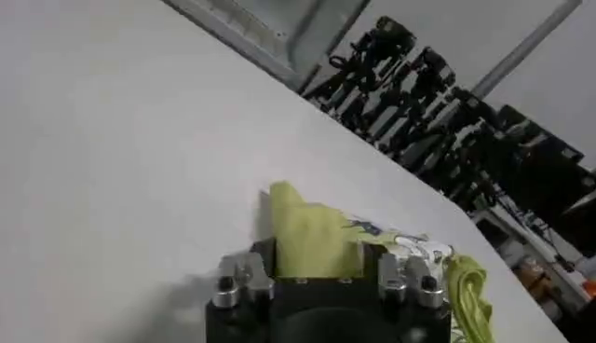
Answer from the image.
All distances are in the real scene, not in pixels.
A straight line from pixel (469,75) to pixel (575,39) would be 0.58 metres long.
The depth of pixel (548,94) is 1.87 metres.
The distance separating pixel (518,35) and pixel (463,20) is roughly 0.35 metres.
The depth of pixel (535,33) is 1.63 metres.
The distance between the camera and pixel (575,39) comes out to 1.68 metres.
